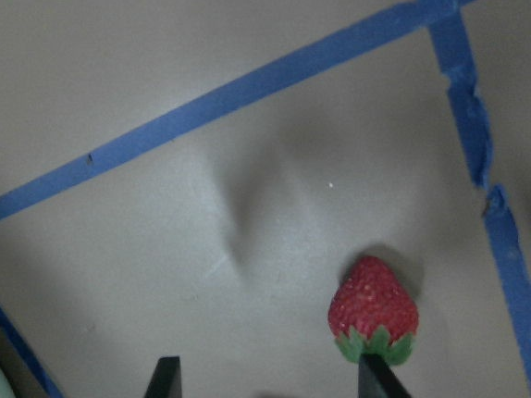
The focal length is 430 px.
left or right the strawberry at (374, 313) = right
